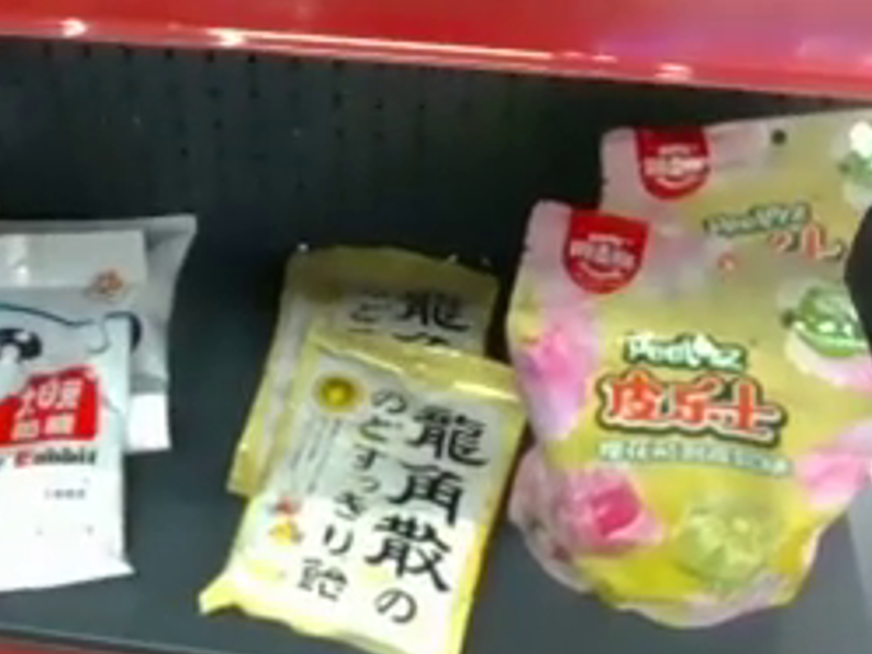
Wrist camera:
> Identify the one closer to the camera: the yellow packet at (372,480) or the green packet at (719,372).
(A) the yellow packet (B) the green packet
B
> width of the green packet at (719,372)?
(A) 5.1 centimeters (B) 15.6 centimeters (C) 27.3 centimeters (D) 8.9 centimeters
B
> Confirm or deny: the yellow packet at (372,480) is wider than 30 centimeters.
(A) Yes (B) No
B
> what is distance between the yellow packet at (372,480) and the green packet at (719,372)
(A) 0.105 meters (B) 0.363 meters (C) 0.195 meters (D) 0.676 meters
C
